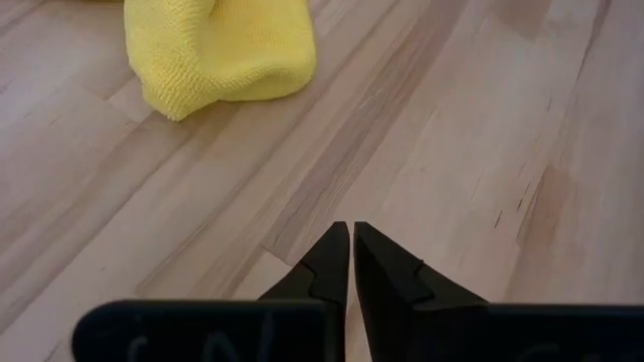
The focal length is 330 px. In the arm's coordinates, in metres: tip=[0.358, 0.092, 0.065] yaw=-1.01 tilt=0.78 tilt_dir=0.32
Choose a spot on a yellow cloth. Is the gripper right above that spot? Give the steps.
Yellow cloth: at (217, 49)
Where the gripper would land: (313, 271)
Error right in the image ≈ -0.059 m
Error up in the image ≈ 0.103 m
Image right, in the arm's axes = (cos(yaw), sin(yaw)) = (cos(-1.01), sin(-1.01)) = (0.532, -0.847)
Image up, in the arm's axes = (-sin(yaw), cos(yaw)) = (0.847, 0.532)
Move = error right · image right + error up · image up = -0.059 · (0.532, -0.847) + 0.103 · (0.847, 0.532) = (0.056, 0.105) m
New position = tip + move = (0.358, 0.092) + (0.056, 0.105) = (0.414, 0.197) m
Distance to move = √(0.056² + 0.105²) = 0.119 m
Lined up (within 0.02 m)? 0.119 ≥ 0.02, so no
